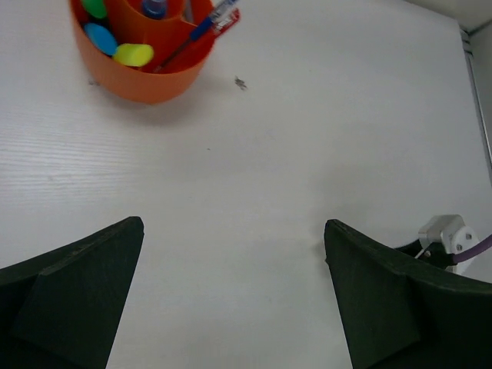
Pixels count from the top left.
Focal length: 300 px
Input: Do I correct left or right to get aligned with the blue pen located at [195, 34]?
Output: Left.
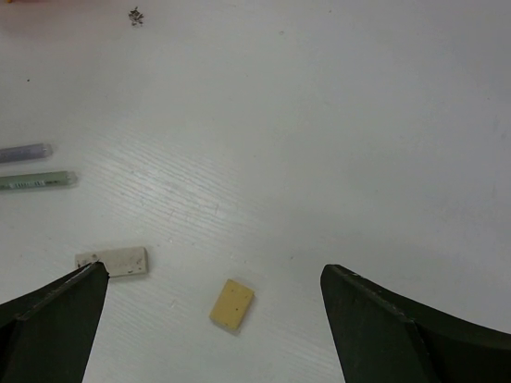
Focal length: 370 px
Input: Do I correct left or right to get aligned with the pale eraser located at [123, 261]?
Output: Left.
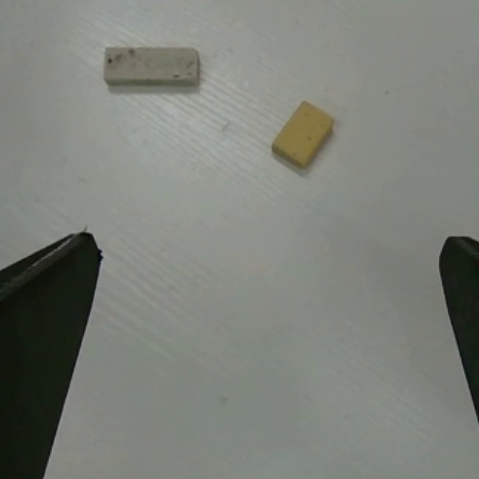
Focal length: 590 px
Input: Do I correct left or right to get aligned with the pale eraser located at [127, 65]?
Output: Left.
